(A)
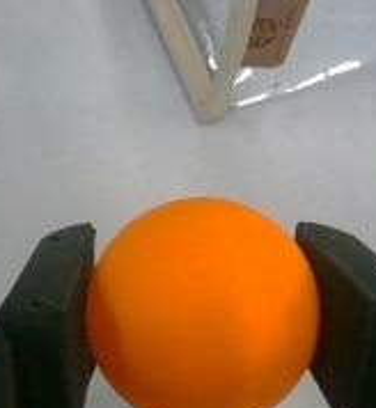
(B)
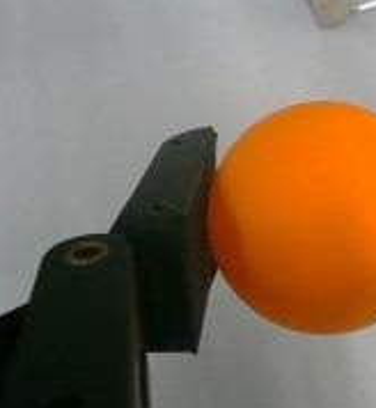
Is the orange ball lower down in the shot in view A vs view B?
Yes
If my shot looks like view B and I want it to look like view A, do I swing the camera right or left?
Right
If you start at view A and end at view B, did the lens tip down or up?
Down
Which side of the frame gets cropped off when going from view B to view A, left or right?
Left
